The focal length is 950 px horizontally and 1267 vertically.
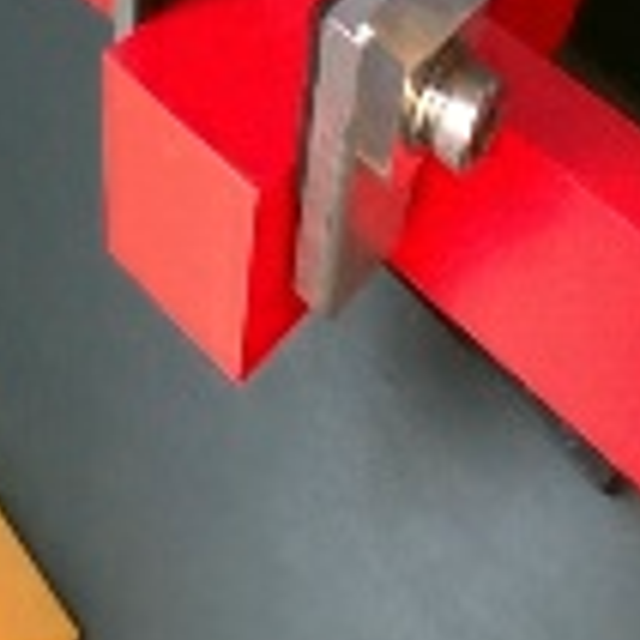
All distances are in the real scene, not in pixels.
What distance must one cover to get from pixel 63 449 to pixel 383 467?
99 mm

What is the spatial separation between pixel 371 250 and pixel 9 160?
0.186m

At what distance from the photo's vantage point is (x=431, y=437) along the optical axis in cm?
24.7

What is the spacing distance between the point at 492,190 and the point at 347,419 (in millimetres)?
106

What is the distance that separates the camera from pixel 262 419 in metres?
0.262

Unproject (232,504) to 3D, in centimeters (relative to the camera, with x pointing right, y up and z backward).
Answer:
(-2.5, -3.8, -26.1)

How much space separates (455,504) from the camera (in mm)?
243

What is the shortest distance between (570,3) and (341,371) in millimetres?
88

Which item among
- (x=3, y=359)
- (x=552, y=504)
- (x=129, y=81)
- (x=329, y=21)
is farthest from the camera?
(x=3, y=359)

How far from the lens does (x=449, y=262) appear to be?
16.5 centimetres

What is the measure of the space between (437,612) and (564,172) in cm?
11.7

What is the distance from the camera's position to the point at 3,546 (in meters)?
0.267

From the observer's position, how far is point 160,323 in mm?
275

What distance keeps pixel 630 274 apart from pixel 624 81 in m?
0.099

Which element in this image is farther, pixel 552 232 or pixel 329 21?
pixel 552 232

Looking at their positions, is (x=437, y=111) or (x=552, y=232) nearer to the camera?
(x=437, y=111)

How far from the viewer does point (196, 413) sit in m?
0.268

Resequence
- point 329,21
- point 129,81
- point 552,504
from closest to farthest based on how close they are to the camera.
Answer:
point 329,21 → point 129,81 → point 552,504

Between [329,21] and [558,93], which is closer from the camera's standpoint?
[329,21]

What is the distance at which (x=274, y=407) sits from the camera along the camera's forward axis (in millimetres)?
261

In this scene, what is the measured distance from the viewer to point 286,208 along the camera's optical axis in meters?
0.143

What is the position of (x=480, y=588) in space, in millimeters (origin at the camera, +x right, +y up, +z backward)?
(39, -50, -238)

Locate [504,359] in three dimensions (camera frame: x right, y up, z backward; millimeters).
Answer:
(30, -5, -164)
